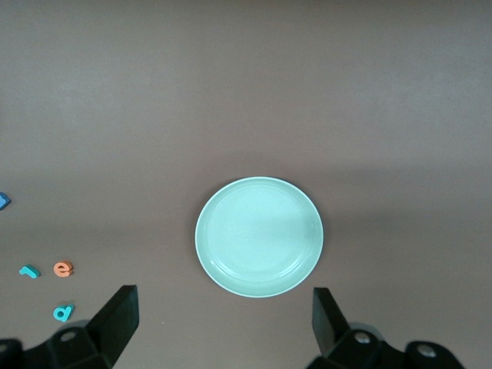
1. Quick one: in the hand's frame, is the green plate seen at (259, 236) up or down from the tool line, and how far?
58 millimeters down
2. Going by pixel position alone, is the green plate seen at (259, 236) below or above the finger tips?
above
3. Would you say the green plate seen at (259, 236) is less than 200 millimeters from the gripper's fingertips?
no
